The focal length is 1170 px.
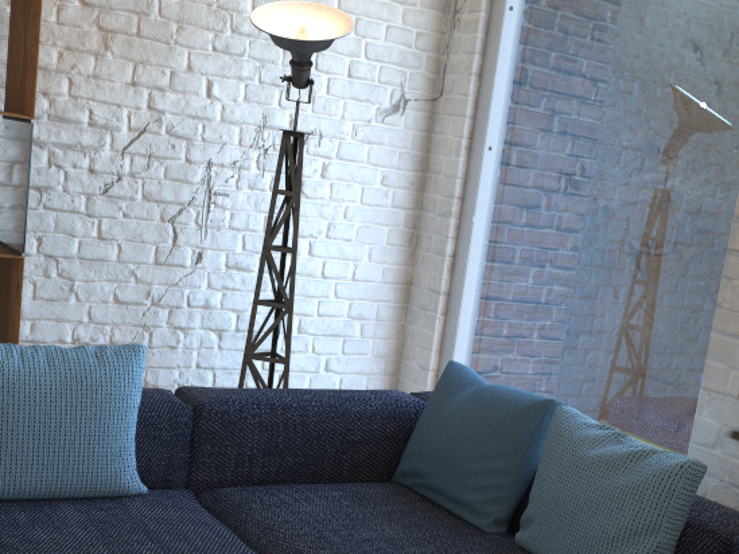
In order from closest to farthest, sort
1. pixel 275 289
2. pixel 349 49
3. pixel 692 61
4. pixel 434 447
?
pixel 434 447
pixel 692 61
pixel 275 289
pixel 349 49

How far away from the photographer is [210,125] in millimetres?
4222

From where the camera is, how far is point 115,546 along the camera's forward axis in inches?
104

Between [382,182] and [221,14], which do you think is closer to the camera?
[221,14]

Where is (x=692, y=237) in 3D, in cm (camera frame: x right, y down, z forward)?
(97, -12, 351)

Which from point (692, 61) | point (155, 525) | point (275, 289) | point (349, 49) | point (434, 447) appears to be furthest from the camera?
point (349, 49)

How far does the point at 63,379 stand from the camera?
9.59 feet

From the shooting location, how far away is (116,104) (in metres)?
4.06

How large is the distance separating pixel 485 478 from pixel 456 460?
11 cm

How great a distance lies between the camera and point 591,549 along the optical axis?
2726mm

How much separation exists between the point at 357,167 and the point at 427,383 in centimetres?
86

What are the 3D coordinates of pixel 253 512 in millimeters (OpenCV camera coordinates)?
(-305, 621, 3058)

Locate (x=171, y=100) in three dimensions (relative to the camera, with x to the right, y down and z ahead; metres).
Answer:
(-0.67, -0.59, 4.14)

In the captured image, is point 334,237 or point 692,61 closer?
point 692,61

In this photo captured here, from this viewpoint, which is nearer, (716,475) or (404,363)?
(716,475)

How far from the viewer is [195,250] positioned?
4.26 metres

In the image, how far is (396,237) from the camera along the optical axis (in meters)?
4.65

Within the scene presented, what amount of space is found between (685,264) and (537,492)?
965mm

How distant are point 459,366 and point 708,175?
0.93 m

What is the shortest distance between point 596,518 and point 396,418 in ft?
3.12

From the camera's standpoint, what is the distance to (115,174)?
13.4ft

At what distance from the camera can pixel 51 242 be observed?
4.01 metres

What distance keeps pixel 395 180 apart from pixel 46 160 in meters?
1.32
